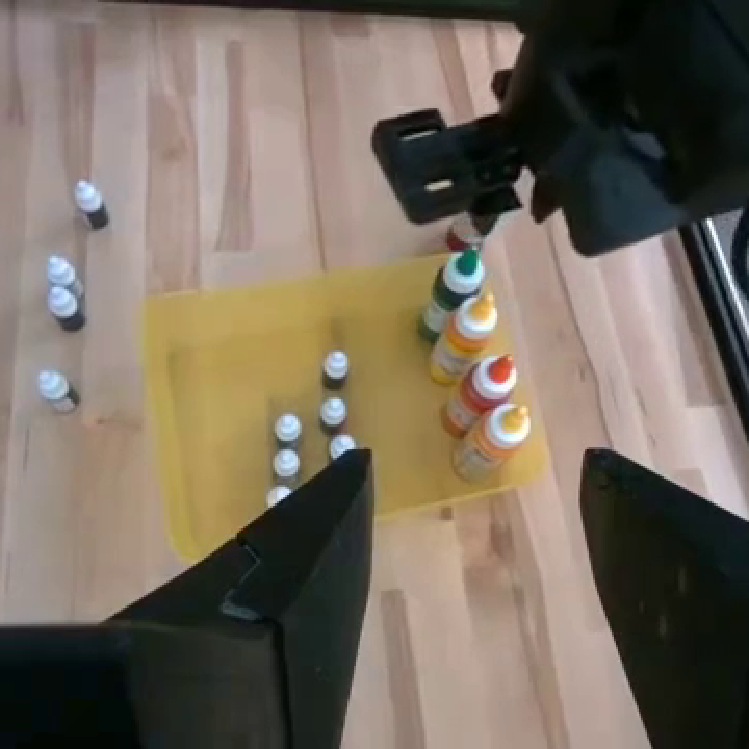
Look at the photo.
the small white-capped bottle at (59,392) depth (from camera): 464 millimeters.
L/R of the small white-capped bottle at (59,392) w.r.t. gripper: Left.
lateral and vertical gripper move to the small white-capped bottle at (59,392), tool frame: Left by 263 millimeters, down by 121 millimeters.
